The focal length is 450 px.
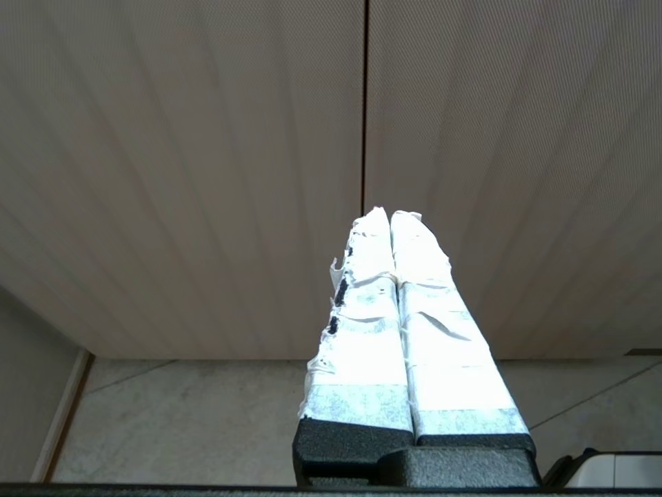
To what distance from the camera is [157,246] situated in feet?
1.49

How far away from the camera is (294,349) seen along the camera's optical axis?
66.7cm

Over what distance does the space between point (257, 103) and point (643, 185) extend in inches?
12.39

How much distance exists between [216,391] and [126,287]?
28.4 cm

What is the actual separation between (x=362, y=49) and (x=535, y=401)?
64.2 cm

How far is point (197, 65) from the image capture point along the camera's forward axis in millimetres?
285

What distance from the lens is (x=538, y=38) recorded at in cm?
25.9

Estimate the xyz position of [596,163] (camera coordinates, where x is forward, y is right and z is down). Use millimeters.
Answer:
(341, 207, -66)

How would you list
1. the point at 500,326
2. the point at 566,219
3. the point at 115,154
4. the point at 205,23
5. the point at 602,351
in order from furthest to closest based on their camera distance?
the point at 602,351
the point at 500,326
the point at 566,219
the point at 115,154
the point at 205,23

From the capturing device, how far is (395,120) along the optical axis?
31.3cm

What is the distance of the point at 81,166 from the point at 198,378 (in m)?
0.47

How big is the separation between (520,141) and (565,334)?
397mm

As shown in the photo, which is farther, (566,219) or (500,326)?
(500,326)

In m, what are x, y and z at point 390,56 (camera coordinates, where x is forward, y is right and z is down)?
(0.273, 0.037, -0.117)

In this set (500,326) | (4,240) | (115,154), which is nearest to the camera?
(115,154)

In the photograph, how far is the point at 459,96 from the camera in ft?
0.97

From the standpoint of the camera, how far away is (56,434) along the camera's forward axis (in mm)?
689

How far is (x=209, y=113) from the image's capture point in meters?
0.32

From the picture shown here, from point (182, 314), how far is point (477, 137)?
0.42m

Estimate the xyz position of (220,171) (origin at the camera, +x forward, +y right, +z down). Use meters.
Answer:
(0.361, -0.087, -0.061)

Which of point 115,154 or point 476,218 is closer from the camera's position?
point 115,154

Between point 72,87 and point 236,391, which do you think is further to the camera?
point 236,391

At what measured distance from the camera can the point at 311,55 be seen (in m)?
0.28
